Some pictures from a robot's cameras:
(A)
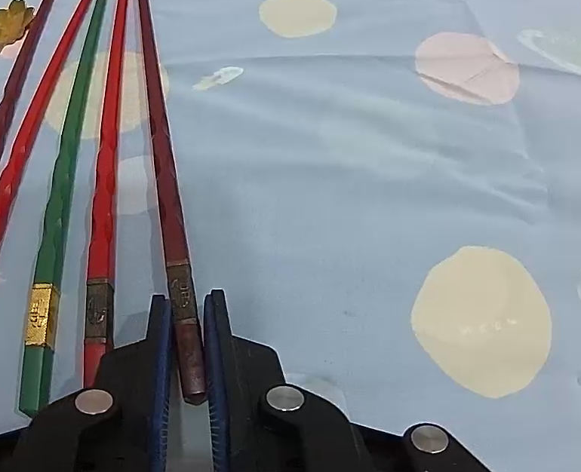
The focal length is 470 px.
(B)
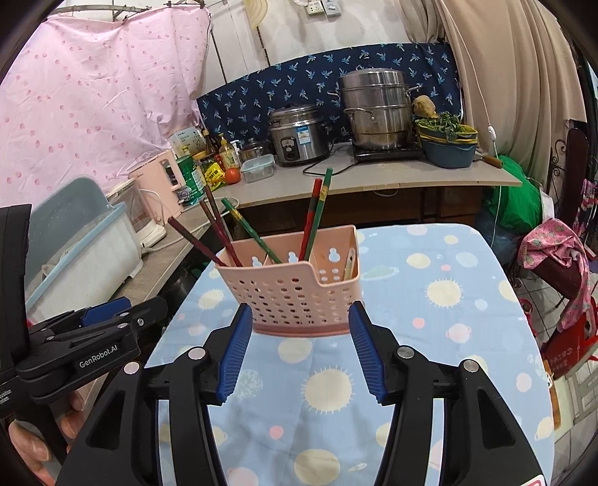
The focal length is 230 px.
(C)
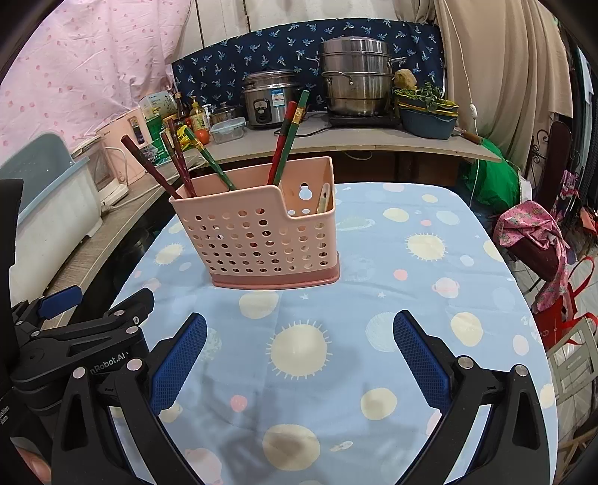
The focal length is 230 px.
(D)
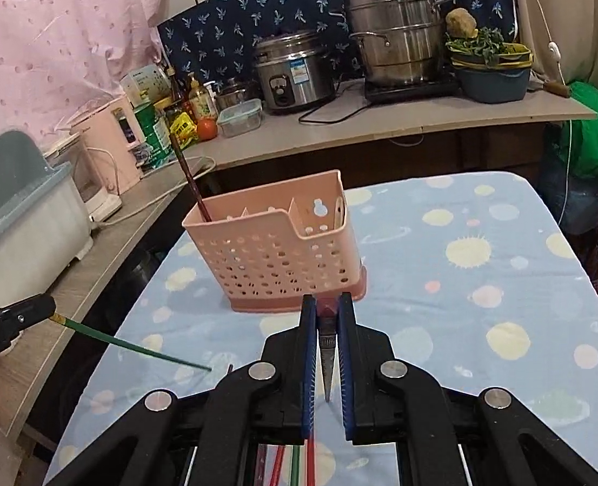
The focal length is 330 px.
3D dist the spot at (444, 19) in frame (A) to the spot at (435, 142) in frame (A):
78 mm.
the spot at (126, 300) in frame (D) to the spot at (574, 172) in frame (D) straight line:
1305 mm.
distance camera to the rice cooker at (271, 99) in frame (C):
772 mm.
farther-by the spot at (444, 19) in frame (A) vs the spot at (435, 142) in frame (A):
35 mm.
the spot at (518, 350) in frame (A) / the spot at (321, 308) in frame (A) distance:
63 mm.
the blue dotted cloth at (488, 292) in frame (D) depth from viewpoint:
333 mm.
